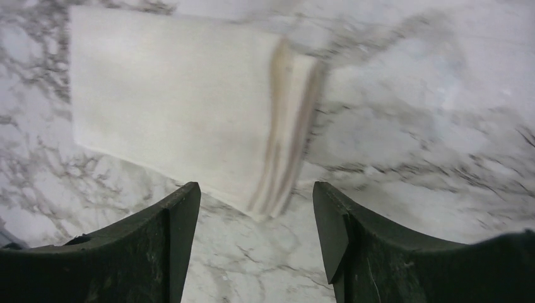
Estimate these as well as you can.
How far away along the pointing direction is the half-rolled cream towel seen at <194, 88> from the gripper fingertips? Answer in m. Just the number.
0.130

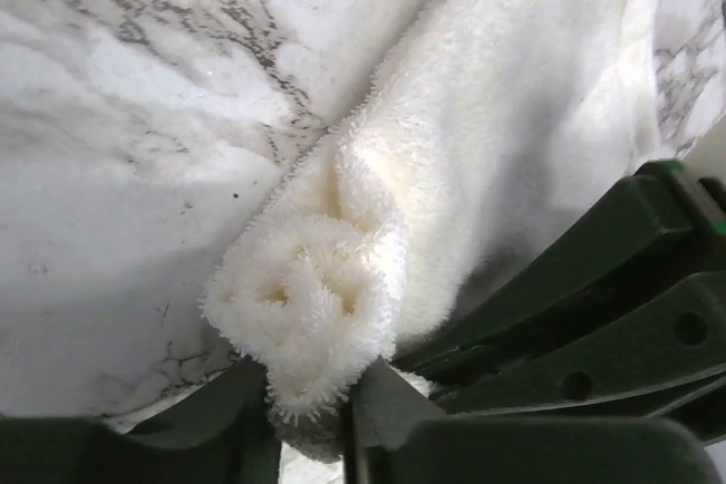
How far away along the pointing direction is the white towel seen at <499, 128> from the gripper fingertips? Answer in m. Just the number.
0.061

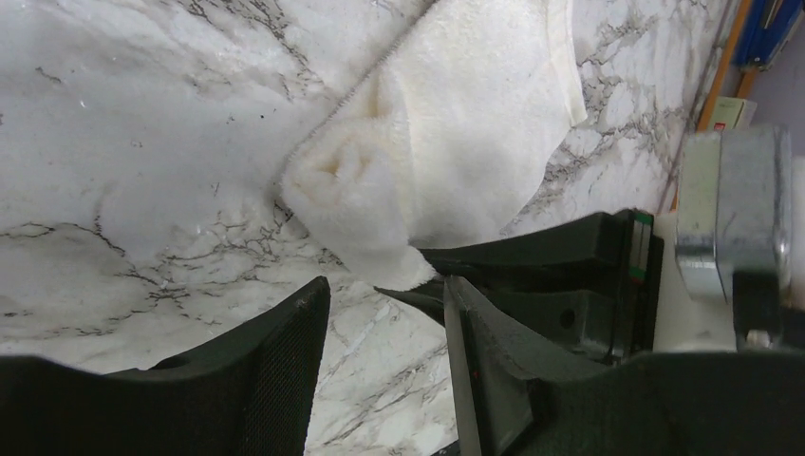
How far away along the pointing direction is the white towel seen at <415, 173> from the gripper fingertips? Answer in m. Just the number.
0.086

